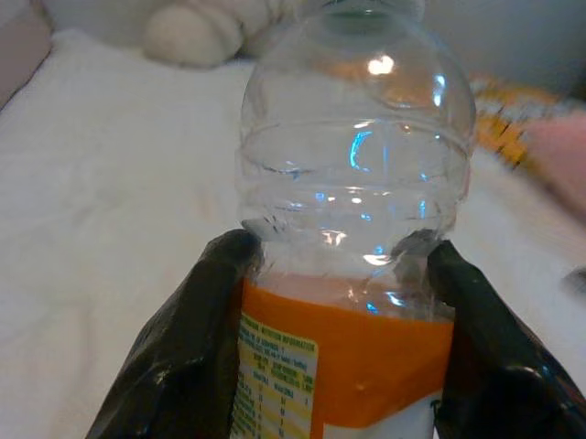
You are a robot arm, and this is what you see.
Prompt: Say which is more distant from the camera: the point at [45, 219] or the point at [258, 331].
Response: point at [45, 219]

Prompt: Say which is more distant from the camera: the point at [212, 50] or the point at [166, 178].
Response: point at [212, 50]

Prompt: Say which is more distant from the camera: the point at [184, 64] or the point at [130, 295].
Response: point at [184, 64]

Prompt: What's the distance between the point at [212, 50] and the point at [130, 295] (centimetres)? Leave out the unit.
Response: 77.6

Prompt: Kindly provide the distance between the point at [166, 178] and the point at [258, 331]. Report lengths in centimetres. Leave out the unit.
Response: 37.2

